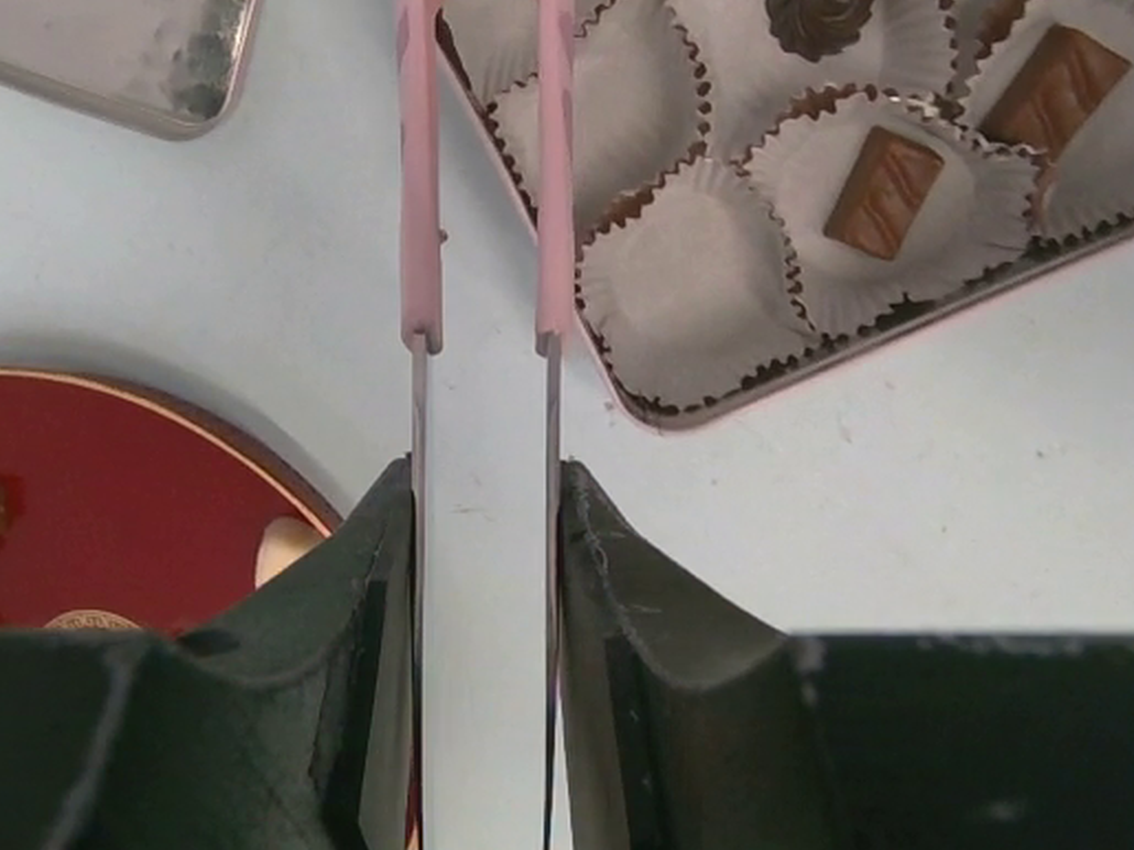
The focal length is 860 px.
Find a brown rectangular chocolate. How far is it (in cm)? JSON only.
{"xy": [897, 170], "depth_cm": 24.7}
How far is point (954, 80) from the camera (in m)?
0.231
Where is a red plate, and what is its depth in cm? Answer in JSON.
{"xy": [144, 505], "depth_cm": 34.3}
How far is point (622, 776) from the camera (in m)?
0.061
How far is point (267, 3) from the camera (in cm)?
28.1
